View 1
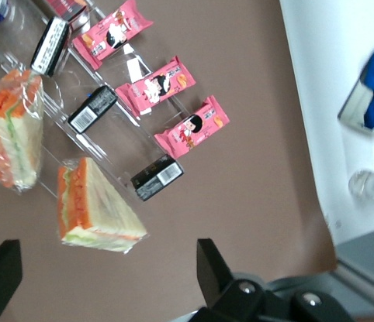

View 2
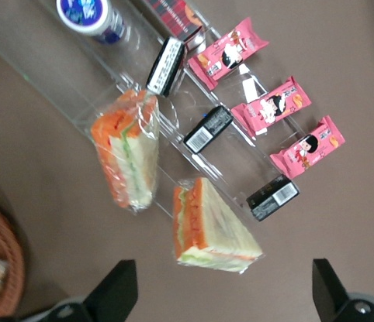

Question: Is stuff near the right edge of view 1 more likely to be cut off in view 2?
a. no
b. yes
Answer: b

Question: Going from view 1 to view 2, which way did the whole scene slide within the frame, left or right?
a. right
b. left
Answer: a

